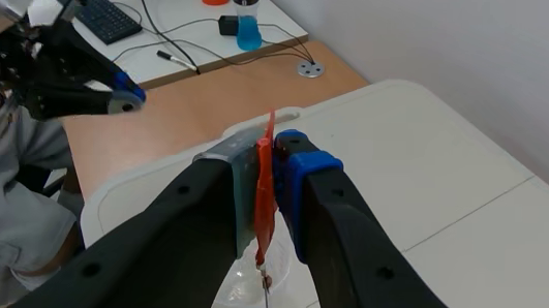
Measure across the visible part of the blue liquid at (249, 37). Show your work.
True span ≈ 9.0 cm
Opposite edges: (249, 17), (249, 50)
Span in the image = 50 − 17 = 33 px
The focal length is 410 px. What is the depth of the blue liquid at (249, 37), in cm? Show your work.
Depth = focal length × true span ÷ span in the image = 410 × 9.0 ÷ 33 = 111.8 cm
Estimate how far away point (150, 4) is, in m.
1.283
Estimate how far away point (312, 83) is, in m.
1.045
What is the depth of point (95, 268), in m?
0.066
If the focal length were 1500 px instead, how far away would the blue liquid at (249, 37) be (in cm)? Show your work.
Depth = focal length × true span ÷ span in the image = 1500 × 9.0 ÷ 33 = 409.1 cm
